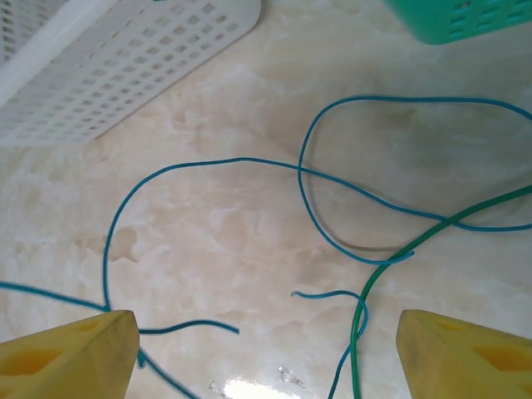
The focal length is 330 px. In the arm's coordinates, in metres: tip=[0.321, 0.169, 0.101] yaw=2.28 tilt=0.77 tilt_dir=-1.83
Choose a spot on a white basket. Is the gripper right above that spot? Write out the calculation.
White basket: at (84, 61)
Going straight down, the gripper lands at: (349, 294)
Error right in the image ≈ -0.114 m
Error up in the image ≈ 0.123 m
Image right, in the arm's axes = (cos(yaw), sin(yaw)) = (cos(2.28), sin(2.28)) = (-0.651, 0.759)
Image up, in the arm's axes = (-sin(yaw), cos(yaw)) = (-0.759, -0.651)
Move = error right × image right + error up × image up = -0.114 × (-0.651, 0.759) + 0.123 × (-0.759, -0.651) = (-0.019, -0.167) m
Goal = tip + move = (0.321, 0.169) + (-0.019, -0.167) = (0.302, 0.002) m
Length of the move = √((-0.019)² + (-0.167)²) = 0.168 m
Lined up (within 0.02 m)? 0.168 ≥ 0.02, so no
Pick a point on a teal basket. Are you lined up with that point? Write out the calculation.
Teal basket: at (436, 21)
Going straight down, the gripper lands at: (349, 294)
Error right in the image ≈ 0.051 m
Error up in the image ≈ 0.113 m
Image right, in the arm's axes = (cos(yaw), sin(yaw)) = (cos(2.28), sin(2.28)) = (-0.651, 0.759)
Image up, in the arm's axes = (-sin(yaw), cos(yaw)) = (-0.759, -0.651)
Move = error right × image right + error up × image up = 0.051 × (-0.651, 0.759) + 0.113 × (-0.759, -0.651) = (-0.119, -0.035) m
Goal = tip + move = (0.321, 0.169) + (-0.119, -0.035) = (0.202, 0.134) m
Length of the move = √((-0.119)² + (-0.035)²) = 0.124 m
Lined up (within 0.02 m)? 0.124 ≥ 0.02, so no
